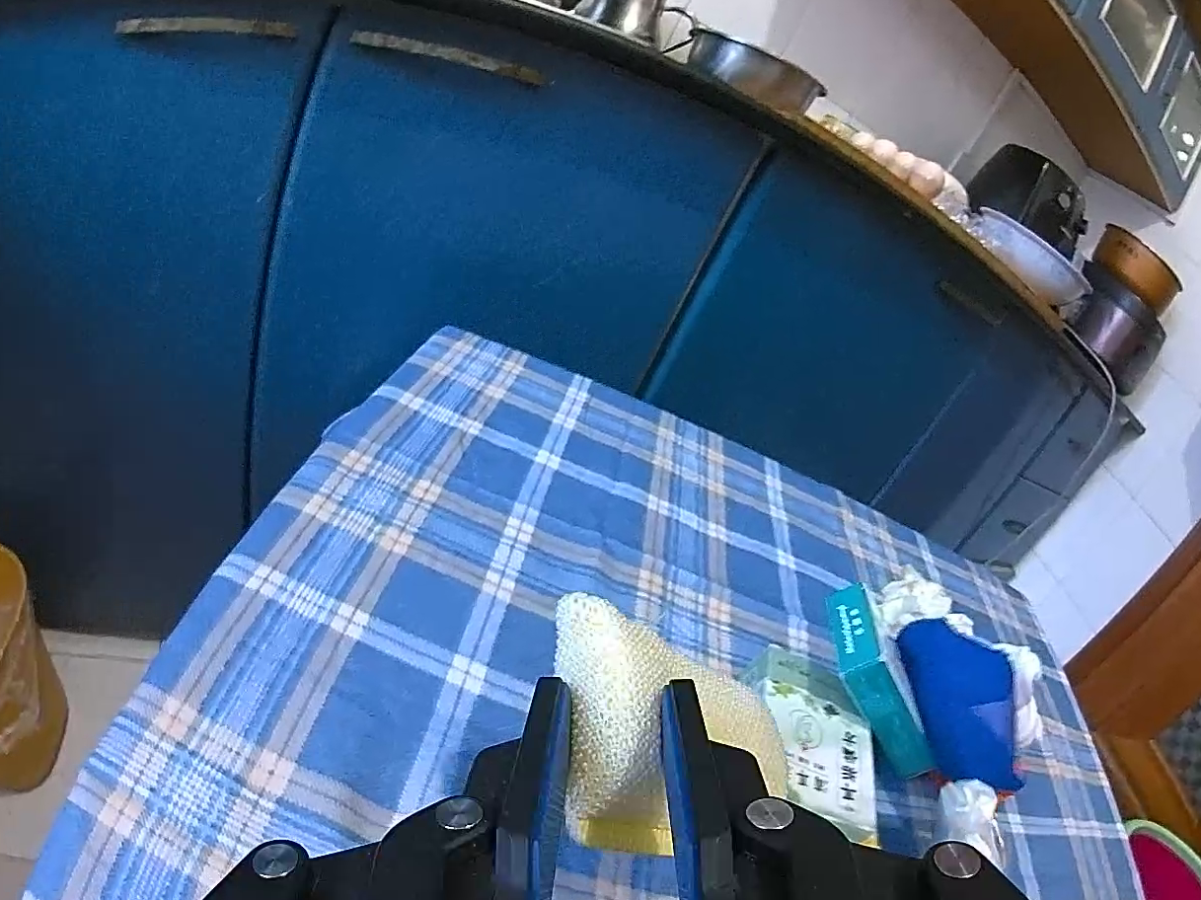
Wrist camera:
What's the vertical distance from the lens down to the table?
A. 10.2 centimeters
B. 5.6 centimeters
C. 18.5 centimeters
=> C
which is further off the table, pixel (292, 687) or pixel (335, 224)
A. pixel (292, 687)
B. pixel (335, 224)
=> B
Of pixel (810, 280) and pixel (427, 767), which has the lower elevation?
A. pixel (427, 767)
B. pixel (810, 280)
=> A
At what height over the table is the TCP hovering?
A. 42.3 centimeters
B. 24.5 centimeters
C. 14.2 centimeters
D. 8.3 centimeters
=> D
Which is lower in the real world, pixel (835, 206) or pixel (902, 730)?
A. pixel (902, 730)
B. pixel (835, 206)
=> A
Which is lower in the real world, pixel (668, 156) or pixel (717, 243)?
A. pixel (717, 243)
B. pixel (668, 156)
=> A
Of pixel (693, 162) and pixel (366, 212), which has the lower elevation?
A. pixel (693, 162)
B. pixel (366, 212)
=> B
